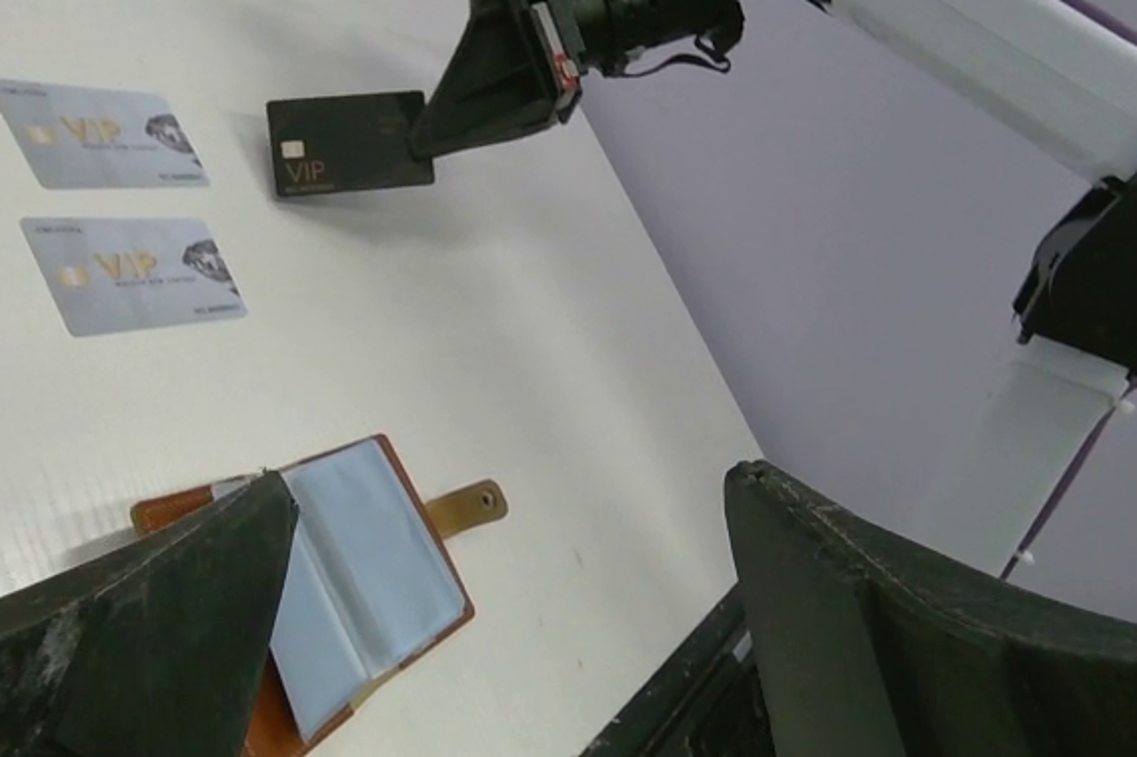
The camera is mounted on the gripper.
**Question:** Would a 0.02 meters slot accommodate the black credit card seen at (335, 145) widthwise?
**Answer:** No

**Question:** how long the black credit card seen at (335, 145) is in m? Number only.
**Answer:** 0.072

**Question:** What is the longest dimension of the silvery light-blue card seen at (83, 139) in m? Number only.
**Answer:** 0.082

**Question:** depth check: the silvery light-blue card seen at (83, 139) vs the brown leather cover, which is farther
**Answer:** silvery light-blue card

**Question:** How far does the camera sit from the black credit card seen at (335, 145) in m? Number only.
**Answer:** 0.423

